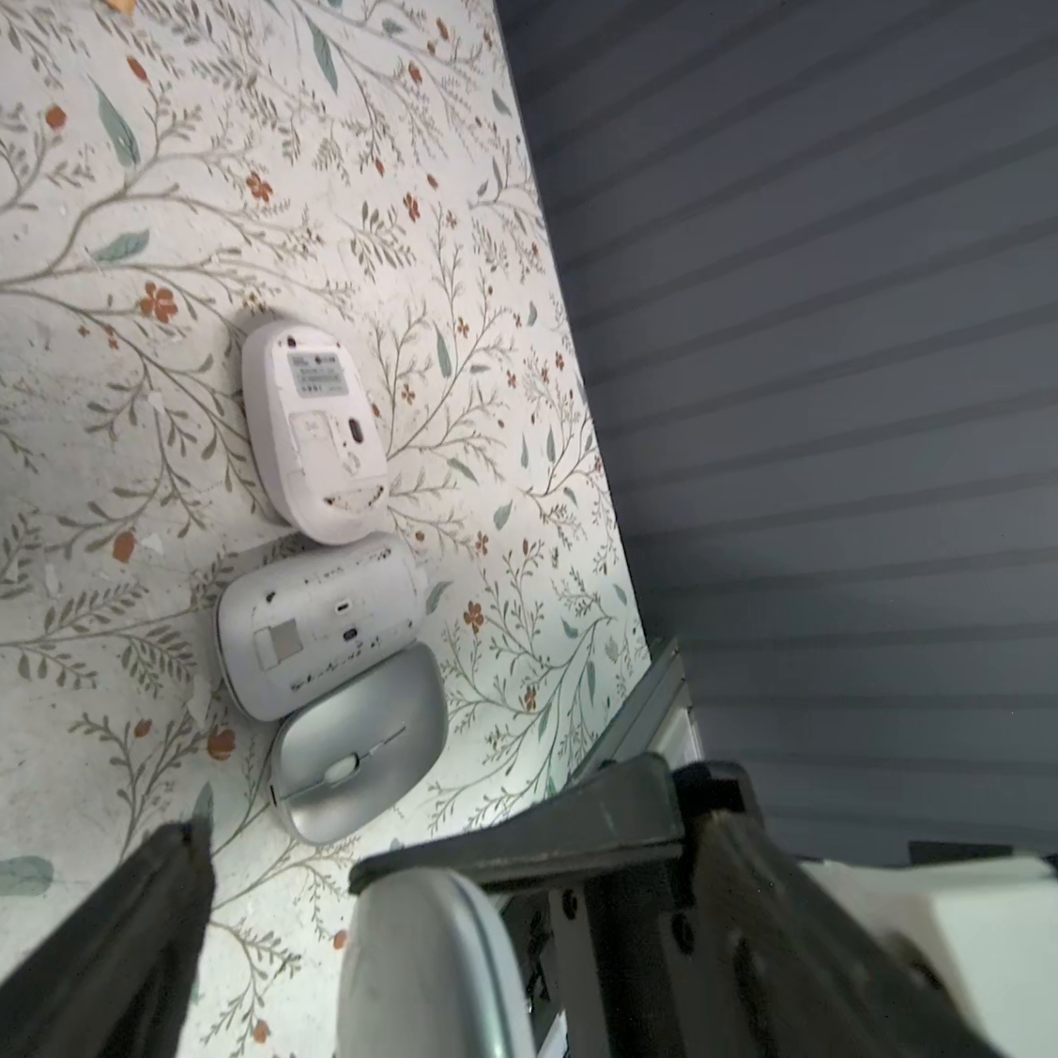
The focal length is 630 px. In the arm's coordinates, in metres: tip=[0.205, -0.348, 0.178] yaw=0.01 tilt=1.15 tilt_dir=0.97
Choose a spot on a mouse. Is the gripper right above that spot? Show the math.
Mouse: pixel (357, 746)
Spot straight below the gripper: (18, 806)
Gap right in the picture ≈ 0.121 m
Gap up in the picture ≈ 0.018 m
Picture right, in the arm's axes = (cos(yaw), sin(yaw)) = (cos(0.01), sin(0.01)) = (1.000, 0.010)
Picture up, in the arm's axes = (-sin(yaw), cos(yaw)) = (-0.010, 1.000)
Move = gap right * picture right + gap up * picture up = 0.121 * (1.000, 0.010) + 0.018 * (-0.010, 1.000) = (0.121, 0.019) m
New position = tip + move = (0.205, -0.348) + (0.121, 0.019) = (0.326, -0.329) m
Distance to move = sqrt(0.121^2 + 0.019^2) = 0.122 m
Lined up (within 0.02 m)? 0.122 >= 0.02, so no
